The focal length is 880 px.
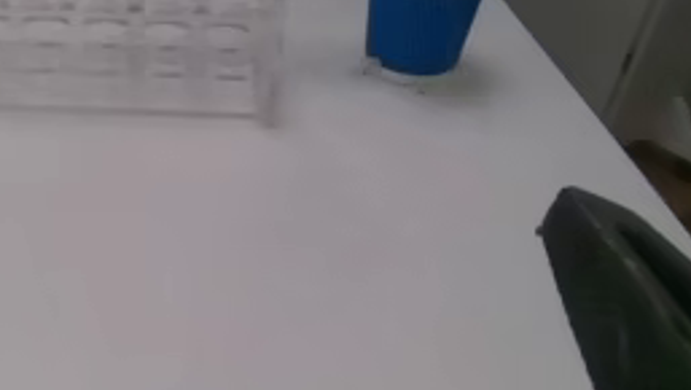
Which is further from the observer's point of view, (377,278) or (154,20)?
(154,20)

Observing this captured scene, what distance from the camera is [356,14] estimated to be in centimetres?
65.9

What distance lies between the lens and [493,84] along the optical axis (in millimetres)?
591

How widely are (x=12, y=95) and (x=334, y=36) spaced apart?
0.769ft

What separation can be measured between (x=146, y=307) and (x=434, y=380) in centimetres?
12.2

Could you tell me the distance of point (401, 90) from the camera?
571mm

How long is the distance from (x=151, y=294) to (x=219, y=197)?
8.2 cm

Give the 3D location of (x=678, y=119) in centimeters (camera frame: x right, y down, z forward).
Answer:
(63.9, -14.4, 194.1)

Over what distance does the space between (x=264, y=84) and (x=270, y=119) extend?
20 millimetres

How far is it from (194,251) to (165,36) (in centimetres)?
14.2

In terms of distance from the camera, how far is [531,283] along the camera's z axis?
0.429 m

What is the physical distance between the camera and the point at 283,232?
0.428 m

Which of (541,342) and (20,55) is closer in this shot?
(541,342)

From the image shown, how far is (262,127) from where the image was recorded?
1.655 ft

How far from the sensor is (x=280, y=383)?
0.347 m

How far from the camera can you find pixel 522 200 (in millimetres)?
484

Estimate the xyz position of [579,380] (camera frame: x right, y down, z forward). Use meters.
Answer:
(0.091, 0.076, 0.380)

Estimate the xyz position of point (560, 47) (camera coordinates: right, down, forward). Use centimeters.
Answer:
(38.2, -27.1, 177.5)

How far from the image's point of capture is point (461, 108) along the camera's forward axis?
0.561 metres

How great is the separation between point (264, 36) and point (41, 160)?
5.76 inches

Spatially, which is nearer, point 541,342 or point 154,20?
point 541,342
